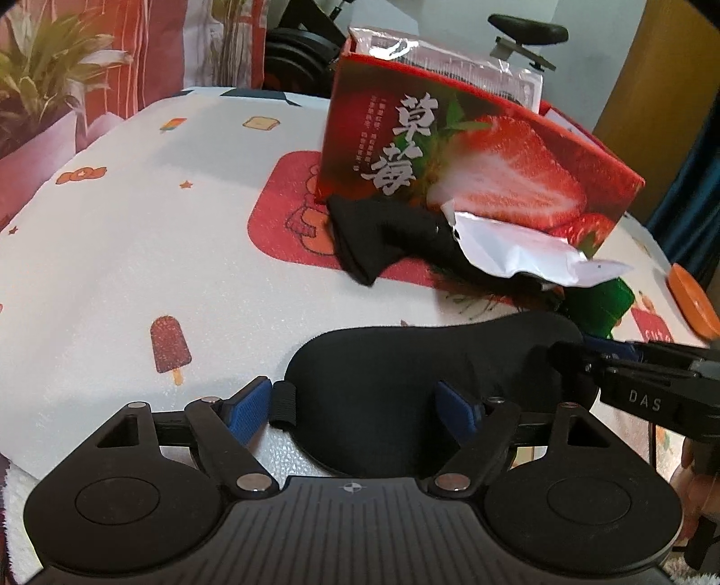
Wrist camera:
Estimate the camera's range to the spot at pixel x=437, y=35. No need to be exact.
I'd estimate 100 cm.

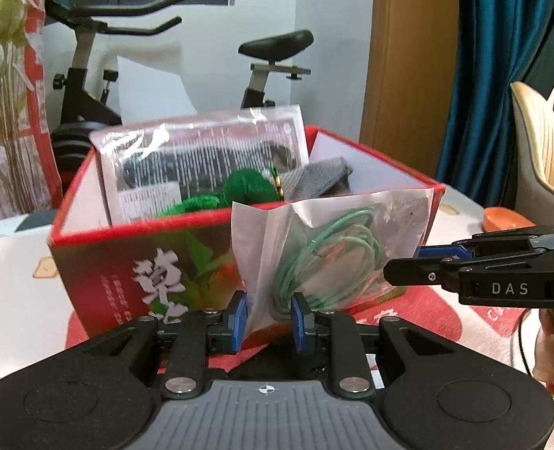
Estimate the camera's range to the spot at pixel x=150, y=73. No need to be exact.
I'd estimate 86 cm.

